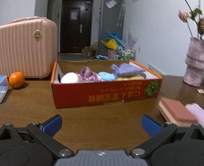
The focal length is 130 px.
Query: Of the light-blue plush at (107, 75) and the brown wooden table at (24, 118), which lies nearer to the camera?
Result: the brown wooden table
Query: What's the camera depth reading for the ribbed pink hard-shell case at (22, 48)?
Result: ~0.389 m
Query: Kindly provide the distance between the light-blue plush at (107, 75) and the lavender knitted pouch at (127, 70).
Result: ~0.083 m
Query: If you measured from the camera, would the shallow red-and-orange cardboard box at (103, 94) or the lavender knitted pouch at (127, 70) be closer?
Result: the shallow red-and-orange cardboard box
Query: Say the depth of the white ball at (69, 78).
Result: ~0.365 m
